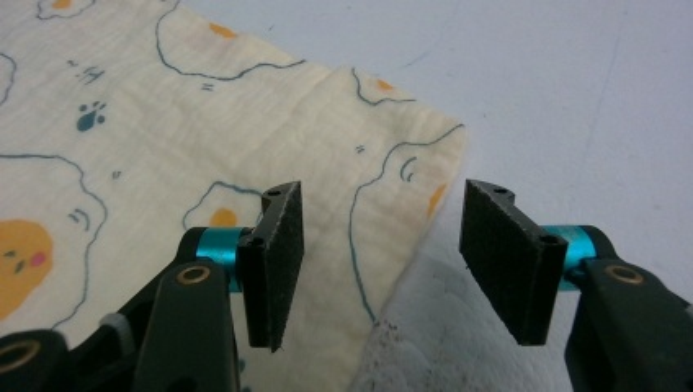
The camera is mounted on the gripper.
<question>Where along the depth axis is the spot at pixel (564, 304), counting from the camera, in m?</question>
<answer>That's 0.096 metres.</answer>
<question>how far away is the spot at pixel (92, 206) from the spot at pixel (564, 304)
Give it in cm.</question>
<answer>Estimated: 15.4 centimetres.</answer>
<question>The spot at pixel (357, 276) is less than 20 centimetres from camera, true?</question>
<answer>yes</answer>
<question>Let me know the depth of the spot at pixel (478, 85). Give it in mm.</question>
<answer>I'd estimate 146 millimetres.</answer>
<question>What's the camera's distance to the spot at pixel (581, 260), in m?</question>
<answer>The spot at pixel (581, 260) sits about 0.070 metres away.</answer>
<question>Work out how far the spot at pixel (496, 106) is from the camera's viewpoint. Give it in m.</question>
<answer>That's 0.140 metres.</answer>
